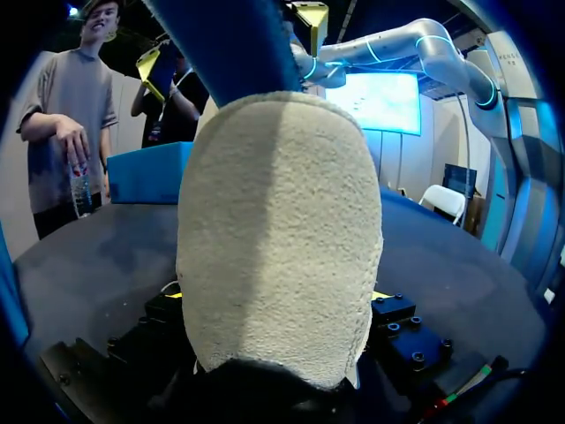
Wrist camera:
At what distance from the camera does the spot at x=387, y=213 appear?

367 mm.

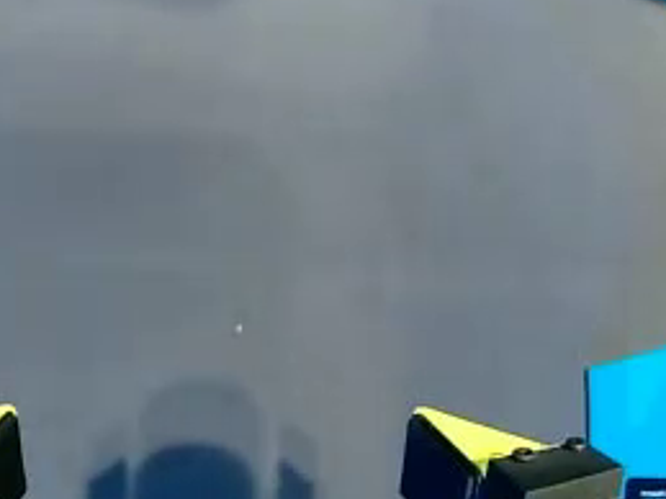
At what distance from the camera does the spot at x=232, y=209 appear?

333 mm.

